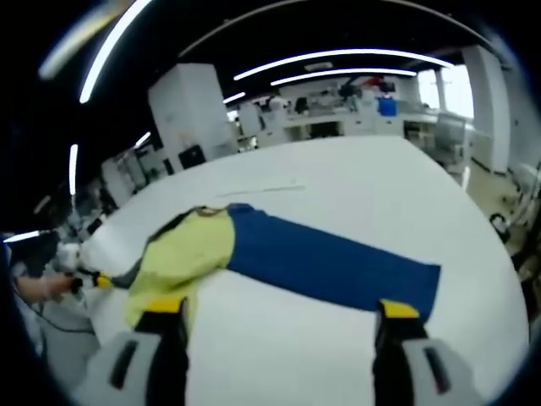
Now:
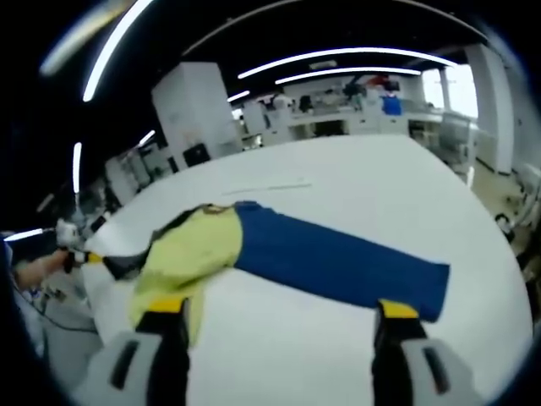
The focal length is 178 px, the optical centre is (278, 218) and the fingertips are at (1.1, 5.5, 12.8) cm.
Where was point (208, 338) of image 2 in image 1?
[202, 339]
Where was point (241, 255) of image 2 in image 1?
[233, 257]
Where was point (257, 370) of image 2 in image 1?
[250, 369]
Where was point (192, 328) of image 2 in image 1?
[189, 328]
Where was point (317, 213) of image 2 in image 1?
[310, 215]
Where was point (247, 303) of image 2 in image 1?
[239, 304]
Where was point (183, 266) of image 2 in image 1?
[176, 268]
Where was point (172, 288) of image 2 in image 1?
[166, 288]
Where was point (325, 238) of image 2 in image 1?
[317, 241]
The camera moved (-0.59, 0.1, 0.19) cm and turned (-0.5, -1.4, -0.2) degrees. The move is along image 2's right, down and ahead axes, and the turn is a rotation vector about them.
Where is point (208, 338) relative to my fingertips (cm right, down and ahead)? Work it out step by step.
Match in image 1: (202, 339)
Lens distortion: too large to triangulate
Depth by eye ≈ 17.6 cm
Right of the camera ≈ -9.0 cm
Down from the camera ≈ 15.4 cm
Offset = (right, down, depth) - fingertips = (-9.0, 15.4, 17.6) - (1.1, 5.5, 12.8) = (-10.1, 9.9, 4.8) cm
Between the fingers? no
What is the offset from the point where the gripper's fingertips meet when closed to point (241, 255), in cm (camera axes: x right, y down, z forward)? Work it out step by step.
Match in image 1: (233, 257)
Lens distortion: small
Corrected for the turn = (233, 257) rotated by (0.5, 1.4, 0.2) degrees = (238, 255)
Disparity in x = 238 - 241 = -3 px, too small to triangulate
Depth by eye ≈ 28.3 cm
Right of the camera ≈ -6.1 cm
Down from the camera ≈ 6.2 cm
Offset = (right, down, depth) - fingertips = (-6.1, 6.2, 28.3) - (1.1, 5.5, 12.8) = (-7.2, 0.7, 15.5) cm
Between the fingers? no
